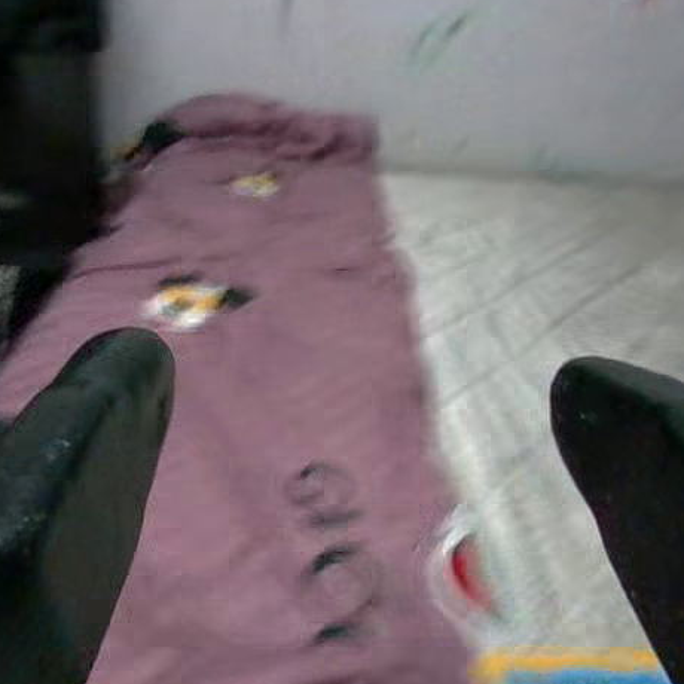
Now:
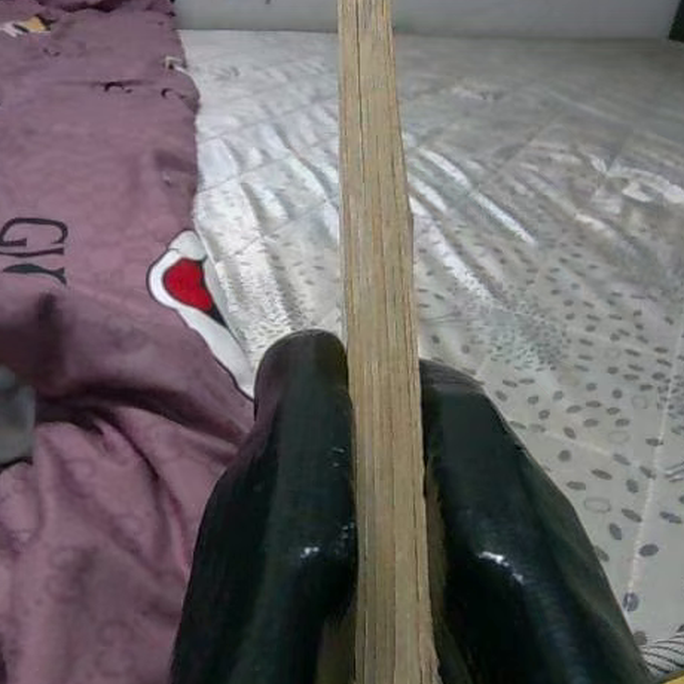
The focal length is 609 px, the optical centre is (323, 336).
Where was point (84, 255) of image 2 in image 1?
[376, 522]
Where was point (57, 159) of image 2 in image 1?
[323, 379]
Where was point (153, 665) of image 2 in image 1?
out of view
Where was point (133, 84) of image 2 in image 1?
[358, 269]
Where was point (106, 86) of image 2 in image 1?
[337, 273]
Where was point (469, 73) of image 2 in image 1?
[663, 245]
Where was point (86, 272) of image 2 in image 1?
[385, 549]
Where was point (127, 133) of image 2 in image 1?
[371, 343]
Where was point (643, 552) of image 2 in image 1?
out of view
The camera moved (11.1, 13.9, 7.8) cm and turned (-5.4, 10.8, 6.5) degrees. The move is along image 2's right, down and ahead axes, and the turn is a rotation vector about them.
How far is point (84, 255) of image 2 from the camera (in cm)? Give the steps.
In image 1: (376, 522)
Lens distortion: small
Without the rotation = (376, 522) rotated by (5.4, -10.8, -6.5) degrees = (278, 460)
Shift in y = 460 - 255 = 205 px
Pixels from centre = 460 - 336 = 124 px
Depth = (focal length * move down - pixels from centre * move ahead) / shift = (609 * 13.9 - 124 * 7.8) / 205 = (8465.1 - 967.2) / 205 = 7497.9 / 205 = 36.6 cm
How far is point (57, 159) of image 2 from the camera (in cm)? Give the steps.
In image 1: (323, 379)
Lens distortion: small
Without the rotation = (323, 379) rotated by (5.4, -10.8, -6.5) degrees = (209, 328)
Shift in y = 328 - 159 = 169 px
Pixels from centre = 328 - 336 = -8 px
Depth = (focal length * move down - pixels from centre * move ahead) / shift = (609 * 13.9 - (-8) * 7.8) / 169 = (8465.1 - (-62.4)) / 169 = 8527.5 / 169 = 50.5 cm
